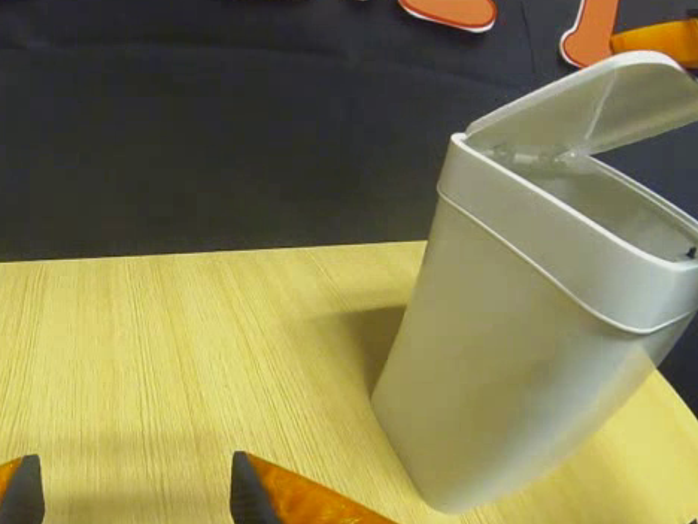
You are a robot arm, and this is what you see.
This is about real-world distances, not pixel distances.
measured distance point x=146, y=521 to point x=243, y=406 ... 16.0 cm
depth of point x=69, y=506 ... 28.3 cm
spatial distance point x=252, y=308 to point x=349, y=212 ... 20.7 cm
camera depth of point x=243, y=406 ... 43.6 cm
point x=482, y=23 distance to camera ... 54.5 cm
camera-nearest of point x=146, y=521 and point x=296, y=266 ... Point x=146, y=521
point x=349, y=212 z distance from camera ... 65.9 cm
